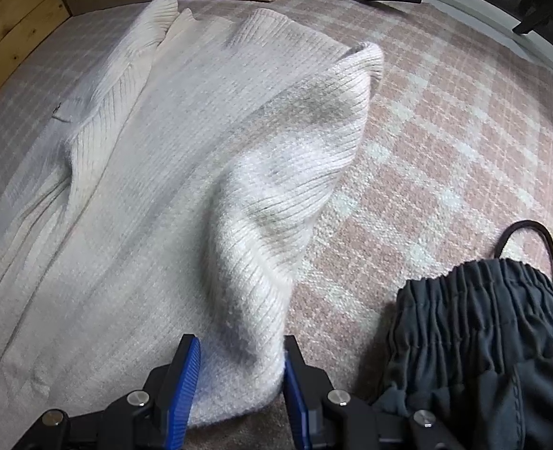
Operator: Quick one: depth of the spot at pixel x=412, y=186? Give it in millimetres. No need to be exact. Answer in a sentence.
Robot: The camera is 150 mm from the spot at pixel x=412, y=186.
Operator: Camera-to-spot at pixel x=216, y=438 range? Give it in millimetres. No need to be exact. Tell me briefly.
Robot: 111 mm.
Operator: What's the range from the camera to the spot at pixel x=360, y=314? Give it in millimetres. No need to be exact. Answer in a sentence.
Robot: That's 129 mm.
Operator: How far away from the viewer does the spot at pixel x=294, y=307 sit? Give it in millimetres. No need to be exact. Tell me briefly.
Robot: Close to 134 mm.
Operator: From this vantage point, how far off is the spot at pixel x=323, y=287? Give it in millimetres. No need to be exact. Answer in a sentence.
Robot: That's 136 mm.
